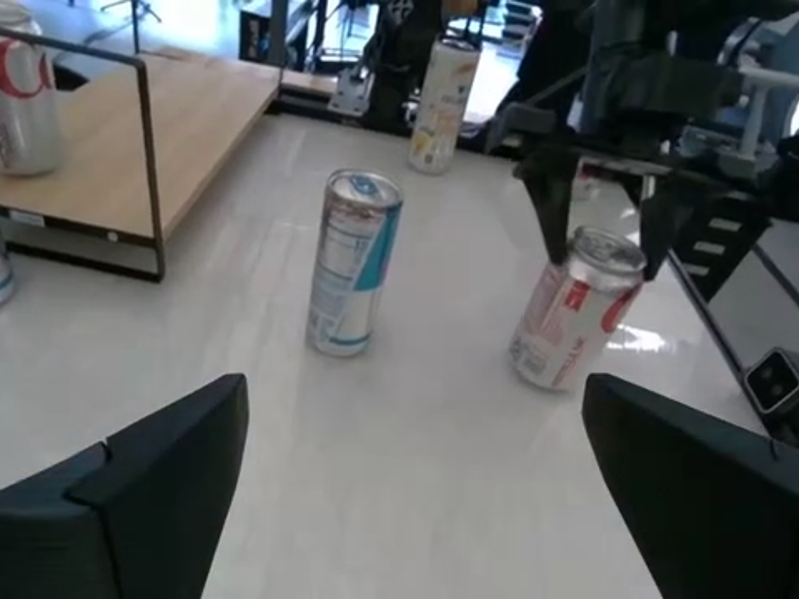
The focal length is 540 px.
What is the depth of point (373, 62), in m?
0.738
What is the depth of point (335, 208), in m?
0.359
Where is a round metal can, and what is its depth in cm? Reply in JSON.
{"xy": [586, 290], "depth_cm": 38.8}
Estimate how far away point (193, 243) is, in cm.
51.2
